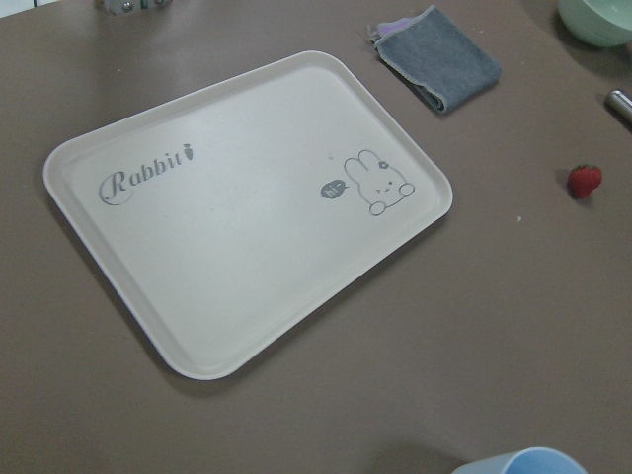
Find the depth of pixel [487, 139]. 0.508 metres
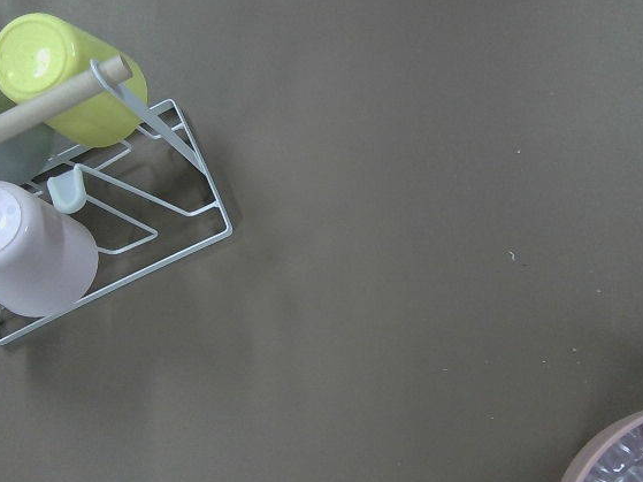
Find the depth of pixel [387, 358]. 0.424 metres
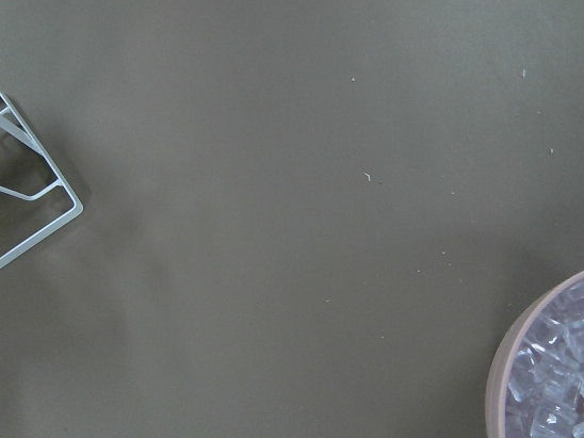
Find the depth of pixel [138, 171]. 0.402 metres
